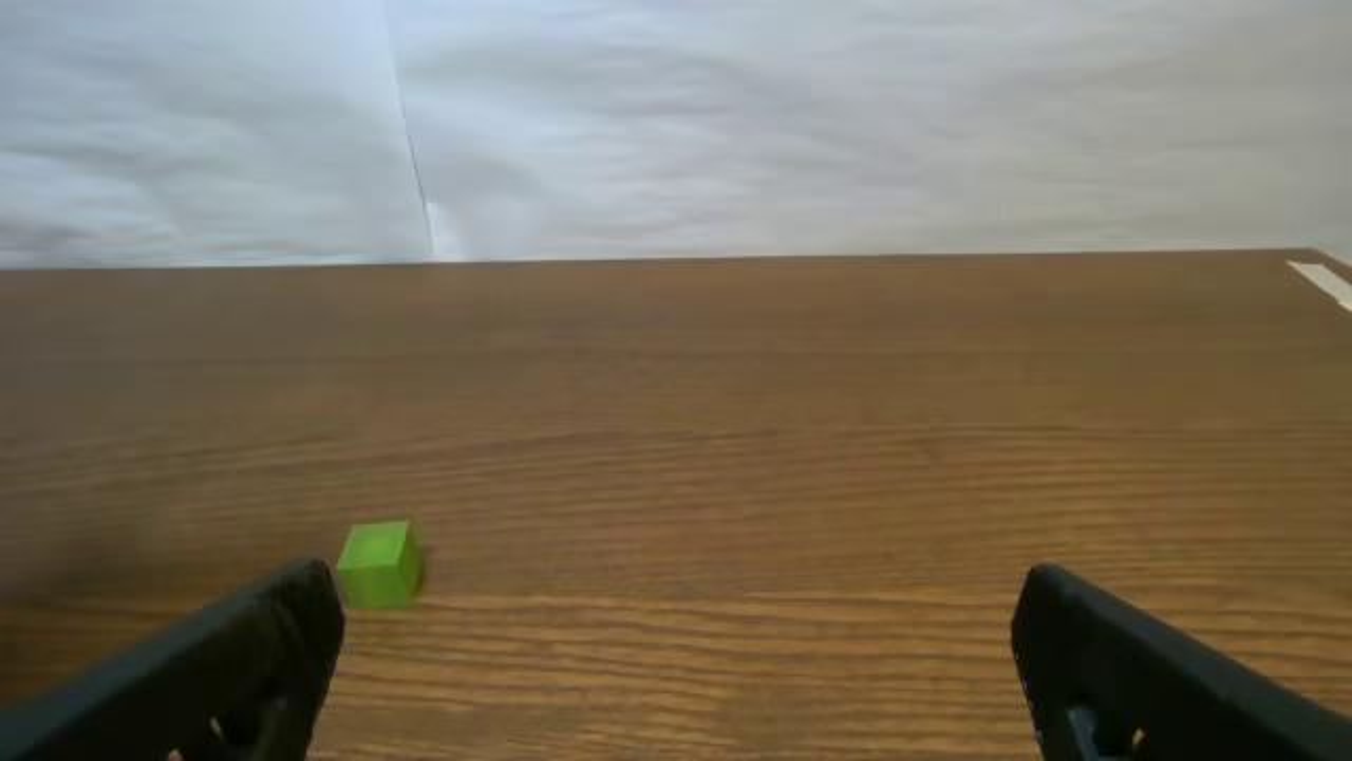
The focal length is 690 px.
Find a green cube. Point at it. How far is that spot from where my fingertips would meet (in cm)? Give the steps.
Where the fingertips would meet: at (675, 600), depth ~ 9.9 cm
Green cube: at (383, 559), depth ~ 29.7 cm
Forward = object depth - fingertip depth = 29.7 - 9.9 = 19.8 cm
Right of the fingertips ~ -12.5 cm
Down from the fingertips ~ 4.3 cm
Total distance = sqrt(forward**2 + right**2 + down**2) = sqrt(19.8**2 + (-12.5)**2 + 4.3**2) = 23.8 cm
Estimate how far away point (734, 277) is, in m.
0.600
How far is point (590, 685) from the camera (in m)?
0.275
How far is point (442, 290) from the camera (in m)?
0.596
